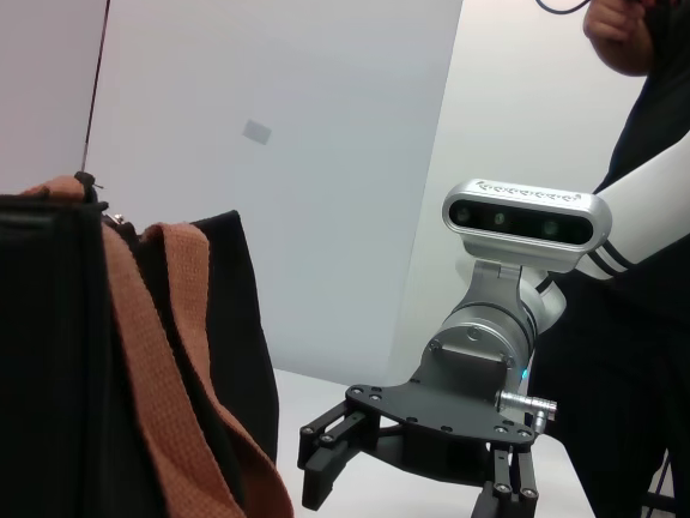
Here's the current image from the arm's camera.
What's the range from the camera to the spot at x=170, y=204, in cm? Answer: 86.7 cm
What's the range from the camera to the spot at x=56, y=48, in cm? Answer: 78.1 cm
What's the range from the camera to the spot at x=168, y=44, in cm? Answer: 84.9 cm
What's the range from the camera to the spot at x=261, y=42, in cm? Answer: 83.4 cm
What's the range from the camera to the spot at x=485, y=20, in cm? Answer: 182.6 cm
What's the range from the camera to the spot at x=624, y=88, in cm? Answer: 180.4 cm
